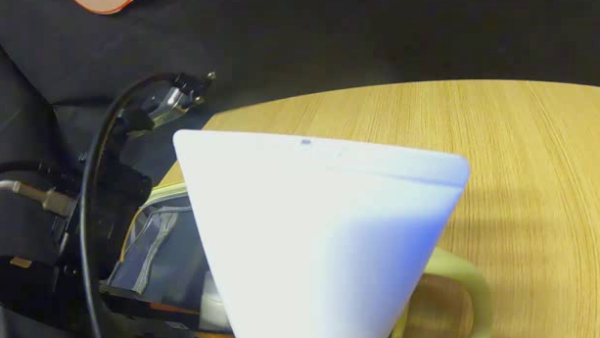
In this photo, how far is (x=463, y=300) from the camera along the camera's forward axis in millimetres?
225

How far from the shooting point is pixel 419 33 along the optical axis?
42.7 centimetres

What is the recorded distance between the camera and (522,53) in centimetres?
37.3

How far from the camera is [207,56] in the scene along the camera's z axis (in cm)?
58.2

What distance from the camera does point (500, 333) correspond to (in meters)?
0.191

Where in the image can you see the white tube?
(318, 273)

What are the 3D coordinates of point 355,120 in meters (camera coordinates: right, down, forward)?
(0.092, -0.094, 0.510)

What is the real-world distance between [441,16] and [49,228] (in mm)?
1019

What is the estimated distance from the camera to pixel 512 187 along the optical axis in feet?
0.992

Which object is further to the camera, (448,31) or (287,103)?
(287,103)

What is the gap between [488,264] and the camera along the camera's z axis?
247 mm

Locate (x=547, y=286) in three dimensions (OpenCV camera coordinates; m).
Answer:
(0.232, 0.108, 0.202)

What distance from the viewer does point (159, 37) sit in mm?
551

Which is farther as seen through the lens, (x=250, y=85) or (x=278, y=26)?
(x=250, y=85)

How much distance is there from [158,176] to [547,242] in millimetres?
764

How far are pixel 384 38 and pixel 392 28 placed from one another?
0.027 metres

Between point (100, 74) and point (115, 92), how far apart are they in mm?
77

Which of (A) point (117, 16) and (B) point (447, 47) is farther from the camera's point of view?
(A) point (117, 16)
